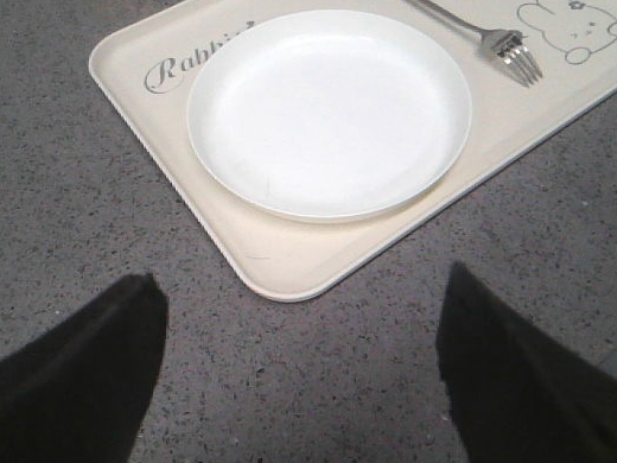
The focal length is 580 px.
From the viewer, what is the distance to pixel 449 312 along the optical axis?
0.115 m

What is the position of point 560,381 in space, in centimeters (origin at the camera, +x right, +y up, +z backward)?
(3.4, -2.0, -8.0)

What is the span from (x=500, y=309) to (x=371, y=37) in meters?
0.354

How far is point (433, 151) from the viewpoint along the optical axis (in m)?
0.363

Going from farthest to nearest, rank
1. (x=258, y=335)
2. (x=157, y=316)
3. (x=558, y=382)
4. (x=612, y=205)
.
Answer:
(x=612, y=205) > (x=258, y=335) > (x=157, y=316) > (x=558, y=382)

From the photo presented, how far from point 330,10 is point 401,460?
0.994 feet

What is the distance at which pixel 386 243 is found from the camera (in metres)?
0.329

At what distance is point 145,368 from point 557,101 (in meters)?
0.360

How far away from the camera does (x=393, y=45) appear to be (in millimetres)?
411

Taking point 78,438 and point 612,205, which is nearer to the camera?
point 78,438

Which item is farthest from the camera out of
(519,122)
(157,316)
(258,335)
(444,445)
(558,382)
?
(519,122)

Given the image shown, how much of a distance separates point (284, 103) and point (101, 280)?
164 millimetres

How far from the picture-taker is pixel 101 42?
1.391 ft

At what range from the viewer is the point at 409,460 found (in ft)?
0.913

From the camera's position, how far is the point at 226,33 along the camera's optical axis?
44.0cm

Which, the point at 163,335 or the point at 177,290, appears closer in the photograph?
the point at 163,335

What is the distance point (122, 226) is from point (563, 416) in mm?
312

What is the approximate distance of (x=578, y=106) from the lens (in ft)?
1.257

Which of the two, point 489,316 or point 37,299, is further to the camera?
point 37,299

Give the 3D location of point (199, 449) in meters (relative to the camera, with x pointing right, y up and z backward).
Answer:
(-0.051, -0.102, -0.285)

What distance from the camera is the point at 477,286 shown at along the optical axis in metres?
0.103

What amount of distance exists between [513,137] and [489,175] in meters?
0.040

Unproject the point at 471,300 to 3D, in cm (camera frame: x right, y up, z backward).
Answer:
(2.9, -1.2, -10.5)
